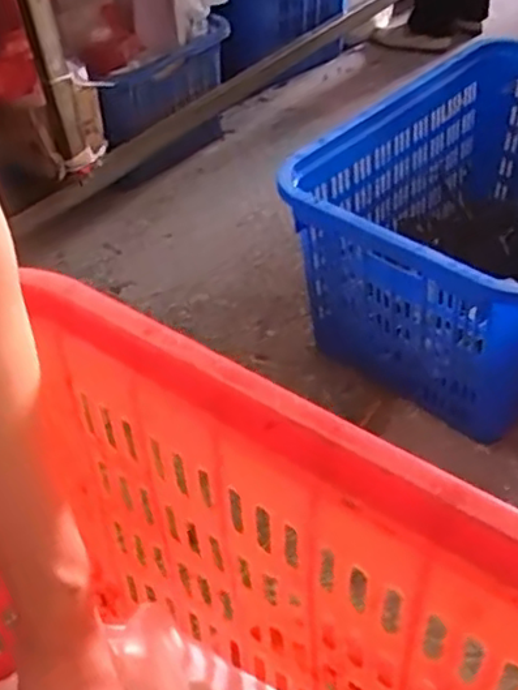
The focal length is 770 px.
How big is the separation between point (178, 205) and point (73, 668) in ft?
4.798

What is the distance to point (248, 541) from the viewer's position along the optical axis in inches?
15.64

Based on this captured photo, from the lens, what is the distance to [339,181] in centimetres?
128.5

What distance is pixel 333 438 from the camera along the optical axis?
1.064 ft

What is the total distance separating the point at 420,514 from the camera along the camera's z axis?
0.306 metres

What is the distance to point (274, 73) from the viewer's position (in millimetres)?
2119

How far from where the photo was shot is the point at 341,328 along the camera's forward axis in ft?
4.239

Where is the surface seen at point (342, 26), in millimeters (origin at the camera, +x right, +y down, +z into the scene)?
(254, -967, 2296)

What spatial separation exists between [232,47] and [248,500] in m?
1.753

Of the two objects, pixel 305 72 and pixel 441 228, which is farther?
pixel 305 72

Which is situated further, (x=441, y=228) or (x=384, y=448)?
(x=441, y=228)

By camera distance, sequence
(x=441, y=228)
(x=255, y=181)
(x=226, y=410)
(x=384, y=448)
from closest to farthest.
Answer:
1. (x=384, y=448)
2. (x=226, y=410)
3. (x=441, y=228)
4. (x=255, y=181)

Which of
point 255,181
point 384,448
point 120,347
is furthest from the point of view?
point 255,181

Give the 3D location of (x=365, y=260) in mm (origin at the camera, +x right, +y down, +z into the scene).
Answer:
(158, -125, 1118)

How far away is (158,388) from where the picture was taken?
379 millimetres

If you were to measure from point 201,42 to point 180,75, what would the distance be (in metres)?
0.092

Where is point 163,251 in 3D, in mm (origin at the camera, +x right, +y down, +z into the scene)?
(-205, -205, 1684)

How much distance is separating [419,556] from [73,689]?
18.4 centimetres

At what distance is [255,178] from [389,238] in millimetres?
879

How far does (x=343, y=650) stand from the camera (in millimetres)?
391

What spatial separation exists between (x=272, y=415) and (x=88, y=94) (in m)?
1.371

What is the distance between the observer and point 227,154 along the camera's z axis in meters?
1.912

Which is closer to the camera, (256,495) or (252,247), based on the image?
(256,495)
